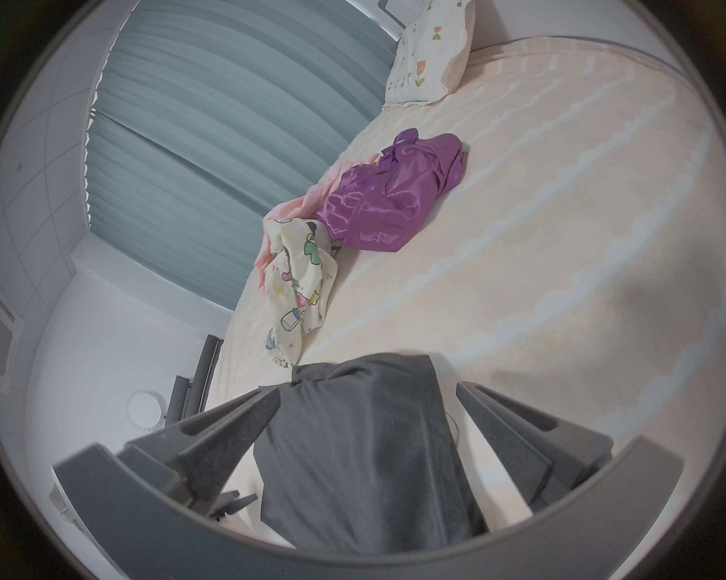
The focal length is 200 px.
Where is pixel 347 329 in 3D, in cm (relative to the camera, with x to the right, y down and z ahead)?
(-1.8, 4.7, 23.2)

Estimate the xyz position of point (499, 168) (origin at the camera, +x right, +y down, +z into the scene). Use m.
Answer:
(0.143, -0.128, 0.158)

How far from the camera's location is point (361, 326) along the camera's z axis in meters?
0.216

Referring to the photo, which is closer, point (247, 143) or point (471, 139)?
point (471, 139)

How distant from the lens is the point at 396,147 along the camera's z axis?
0.226 m

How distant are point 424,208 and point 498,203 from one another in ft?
0.245

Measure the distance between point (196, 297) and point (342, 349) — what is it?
2.985 m

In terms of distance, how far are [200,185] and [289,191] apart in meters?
0.811

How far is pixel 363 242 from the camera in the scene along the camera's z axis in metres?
0.241

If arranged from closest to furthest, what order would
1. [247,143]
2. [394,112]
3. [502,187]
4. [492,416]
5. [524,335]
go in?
[492,416] → [524,335] → [502,187] → [394,112] → [247,143]

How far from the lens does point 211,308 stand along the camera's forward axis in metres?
2.311

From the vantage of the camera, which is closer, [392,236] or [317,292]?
[392,236]

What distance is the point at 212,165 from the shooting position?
1.141 meters

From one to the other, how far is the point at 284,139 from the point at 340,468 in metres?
1.643

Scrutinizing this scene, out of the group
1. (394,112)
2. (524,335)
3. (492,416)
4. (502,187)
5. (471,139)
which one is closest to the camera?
(492,416)

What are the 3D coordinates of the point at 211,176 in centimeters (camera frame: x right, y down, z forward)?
(-122.2, -92.7, 120.1)

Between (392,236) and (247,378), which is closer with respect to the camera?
(392,236)

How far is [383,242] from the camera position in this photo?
0.748ft

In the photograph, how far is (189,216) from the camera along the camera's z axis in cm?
142.1

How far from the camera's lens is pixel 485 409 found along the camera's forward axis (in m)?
0.064

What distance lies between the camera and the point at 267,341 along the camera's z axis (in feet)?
1.023

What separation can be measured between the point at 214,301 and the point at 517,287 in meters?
3.141

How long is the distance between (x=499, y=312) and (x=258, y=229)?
76.80 inches
